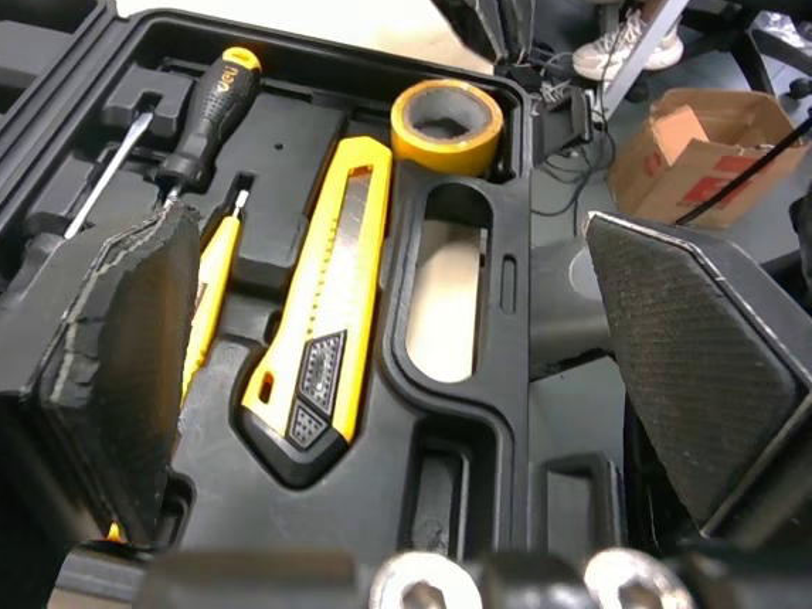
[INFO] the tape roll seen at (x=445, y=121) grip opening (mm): 45
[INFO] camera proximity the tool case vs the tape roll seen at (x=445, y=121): tool case
